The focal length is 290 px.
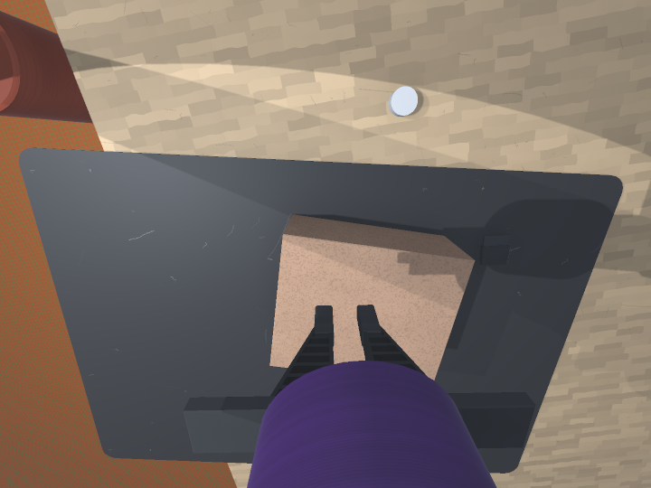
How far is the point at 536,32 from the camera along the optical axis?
10.01 inches

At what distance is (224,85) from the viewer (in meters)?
0.270

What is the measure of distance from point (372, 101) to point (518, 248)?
0.221 meters

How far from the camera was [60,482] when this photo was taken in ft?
5.563

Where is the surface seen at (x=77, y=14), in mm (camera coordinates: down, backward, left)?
(-199, -253, 216)

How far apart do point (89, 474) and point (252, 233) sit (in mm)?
2301

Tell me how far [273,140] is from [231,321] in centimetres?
21.5

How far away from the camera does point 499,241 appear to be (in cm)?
30.8

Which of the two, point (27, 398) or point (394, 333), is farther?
point (27, 398)

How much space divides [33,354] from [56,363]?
0.107 meters

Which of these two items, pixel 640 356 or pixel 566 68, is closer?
pixel 566 68

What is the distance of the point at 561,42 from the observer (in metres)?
0.257

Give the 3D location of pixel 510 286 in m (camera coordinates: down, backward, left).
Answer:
(0.049, -0.333, -0.212)

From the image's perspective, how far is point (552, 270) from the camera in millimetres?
326

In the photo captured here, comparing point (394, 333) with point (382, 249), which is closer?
point (382, 249)

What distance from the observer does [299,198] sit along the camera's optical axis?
30.1cm

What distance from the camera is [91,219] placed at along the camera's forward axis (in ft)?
1.018
